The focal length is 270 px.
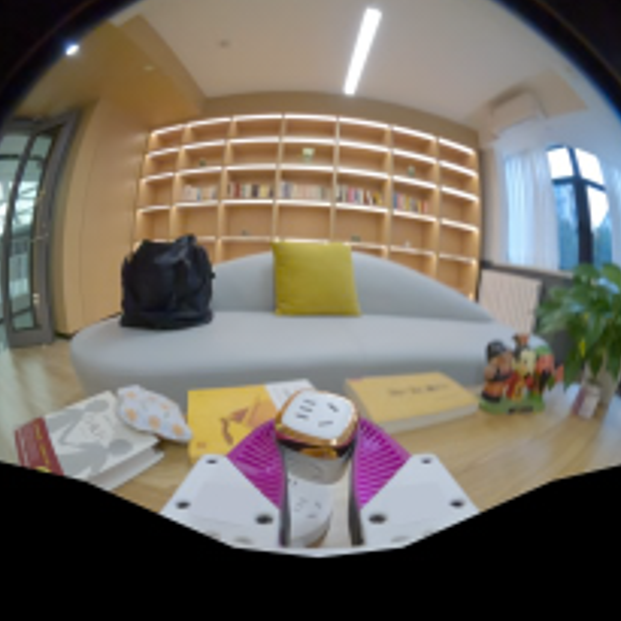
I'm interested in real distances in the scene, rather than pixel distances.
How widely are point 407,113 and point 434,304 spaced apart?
2.31 meters

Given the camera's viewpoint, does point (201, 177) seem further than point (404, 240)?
No

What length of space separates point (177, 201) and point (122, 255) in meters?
0.80

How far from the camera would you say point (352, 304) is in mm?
1232

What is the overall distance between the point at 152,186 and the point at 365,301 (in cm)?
272.0

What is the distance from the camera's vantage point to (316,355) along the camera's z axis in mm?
758

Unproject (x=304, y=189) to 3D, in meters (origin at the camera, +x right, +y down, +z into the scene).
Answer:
(-0.069, -1.259, 2.556)

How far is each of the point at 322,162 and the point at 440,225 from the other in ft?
4.79

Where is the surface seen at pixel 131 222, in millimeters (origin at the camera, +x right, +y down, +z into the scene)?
(-1884, -933, 2195)

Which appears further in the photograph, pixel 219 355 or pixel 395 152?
pixel 395 152

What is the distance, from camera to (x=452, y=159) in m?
2.47

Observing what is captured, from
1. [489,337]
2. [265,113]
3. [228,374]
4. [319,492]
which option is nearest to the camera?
[319,492]

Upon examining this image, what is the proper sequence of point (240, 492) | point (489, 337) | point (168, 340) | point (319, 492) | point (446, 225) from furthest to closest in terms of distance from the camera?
point (446, 225), point (489, 337), point (168, 340), point (319, 492), point (240, 492)

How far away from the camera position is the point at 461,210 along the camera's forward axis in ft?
8.95

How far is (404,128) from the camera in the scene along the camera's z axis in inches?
86.38

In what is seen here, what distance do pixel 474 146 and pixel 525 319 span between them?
210.5cm

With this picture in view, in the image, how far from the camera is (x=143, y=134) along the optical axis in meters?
1.95

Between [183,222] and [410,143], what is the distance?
2720 mm

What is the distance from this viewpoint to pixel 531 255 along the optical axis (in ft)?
6.83

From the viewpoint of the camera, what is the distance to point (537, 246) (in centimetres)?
196.0

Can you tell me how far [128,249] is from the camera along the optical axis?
2.22 m

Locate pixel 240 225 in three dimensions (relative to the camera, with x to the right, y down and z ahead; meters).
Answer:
(-0.730, -0.887, 2.611)
